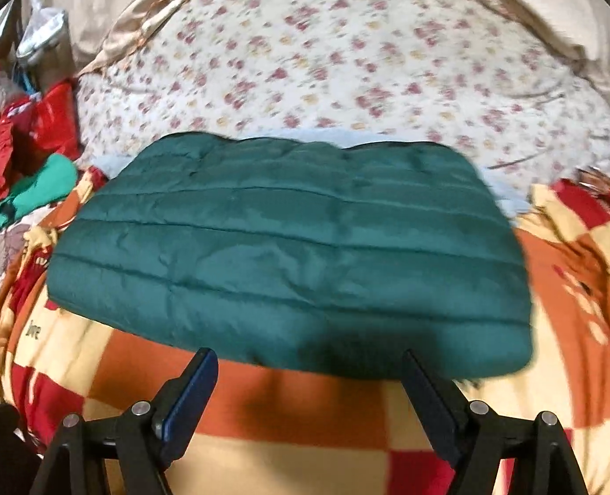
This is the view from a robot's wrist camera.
the point at x=340, y=231 distance to camera (cm): 17.9
the point at x=423, y=113 distance from viewpoint (cm): 42.7
the point at x=131, y=202 distance from the point at x=187, y=169 (cm): 6.8
viewer distance to the point at x=251, y=175 (cm): 21.6
the point at x=340, y=231 ↔ the point at x=290, y=119 distance (cm): 36.3
